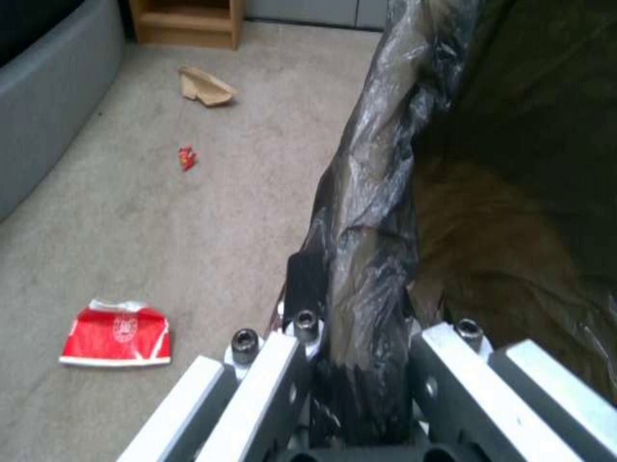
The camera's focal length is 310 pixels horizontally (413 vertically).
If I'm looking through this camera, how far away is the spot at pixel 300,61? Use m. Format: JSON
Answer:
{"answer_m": 1.174}
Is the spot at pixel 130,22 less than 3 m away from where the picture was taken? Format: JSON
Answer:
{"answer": true}
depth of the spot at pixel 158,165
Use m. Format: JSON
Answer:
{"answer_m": 0.774}
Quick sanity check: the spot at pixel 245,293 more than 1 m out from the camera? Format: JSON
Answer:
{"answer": false}
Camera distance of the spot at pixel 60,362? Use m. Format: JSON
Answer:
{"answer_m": 0.454}
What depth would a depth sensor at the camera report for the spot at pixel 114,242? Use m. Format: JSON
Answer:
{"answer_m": 0.627}
